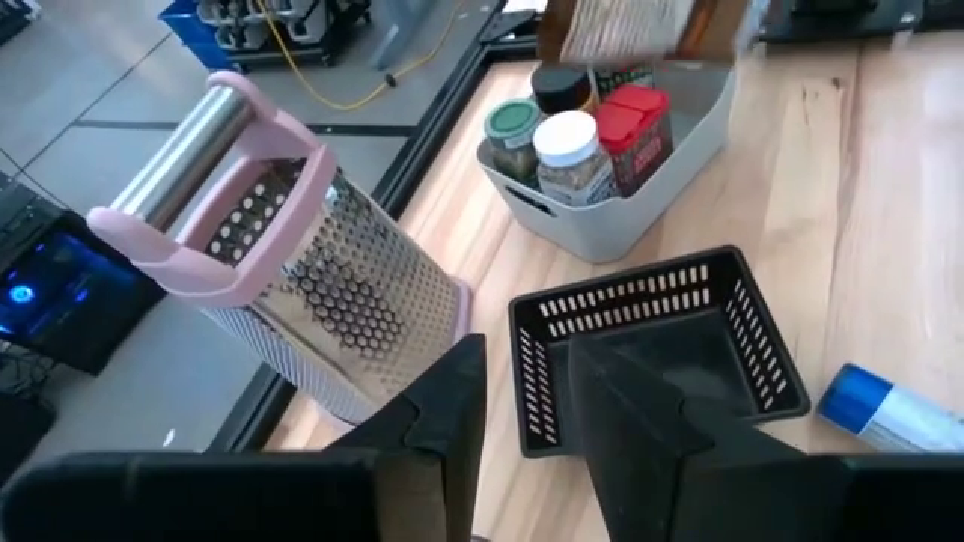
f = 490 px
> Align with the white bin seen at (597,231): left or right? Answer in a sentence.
To bring the tool in line with the white bin seen at (597,231), nudge it right.
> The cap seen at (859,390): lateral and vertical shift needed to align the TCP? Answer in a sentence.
To face the cap seen at (859,390) head-on, the hand should translate 7.5 inches to the right and 3.6 inches down.
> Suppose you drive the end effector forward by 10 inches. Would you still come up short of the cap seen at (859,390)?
No.
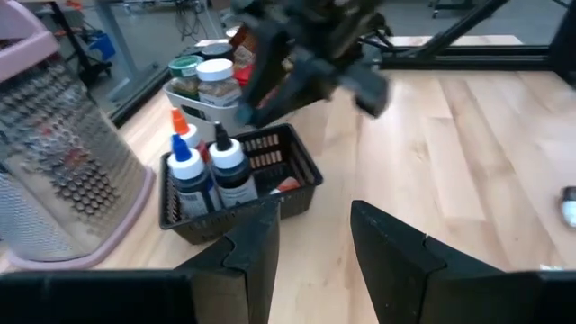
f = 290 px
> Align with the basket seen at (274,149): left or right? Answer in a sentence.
To bring the tool in line with the basket seen at (274,149), nudge it left.
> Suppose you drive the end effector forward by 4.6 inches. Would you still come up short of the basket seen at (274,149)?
Yes.
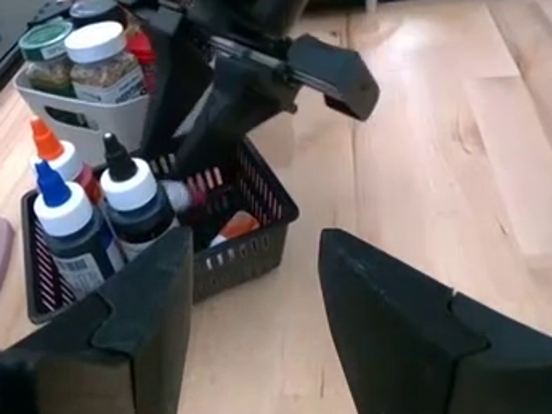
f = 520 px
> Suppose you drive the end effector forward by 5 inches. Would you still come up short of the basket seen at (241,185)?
Yes.
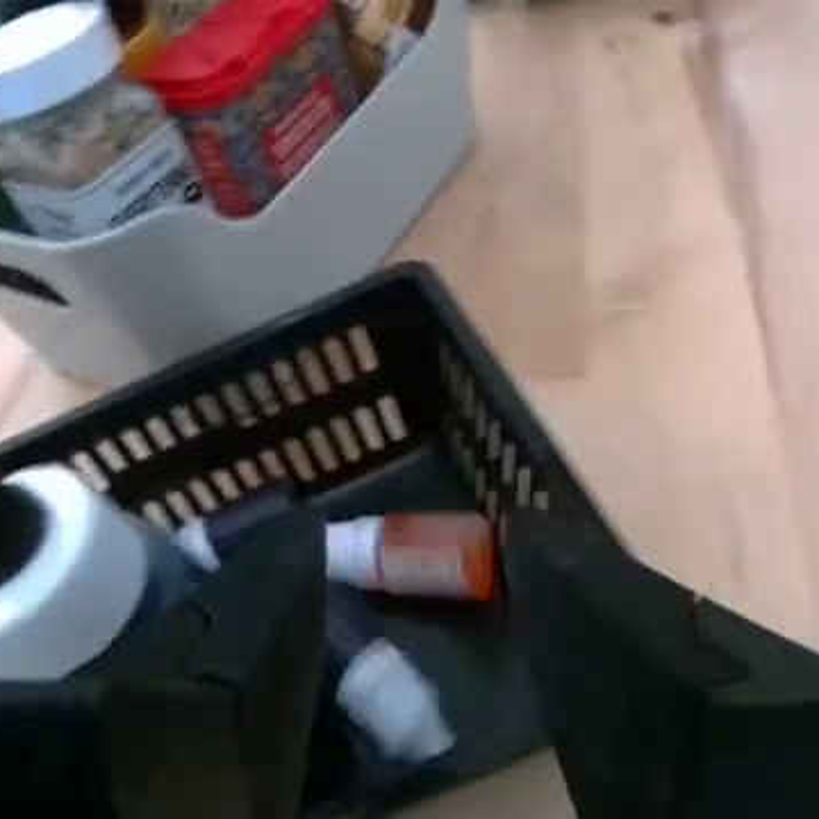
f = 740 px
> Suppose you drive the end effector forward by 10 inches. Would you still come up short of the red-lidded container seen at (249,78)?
No.
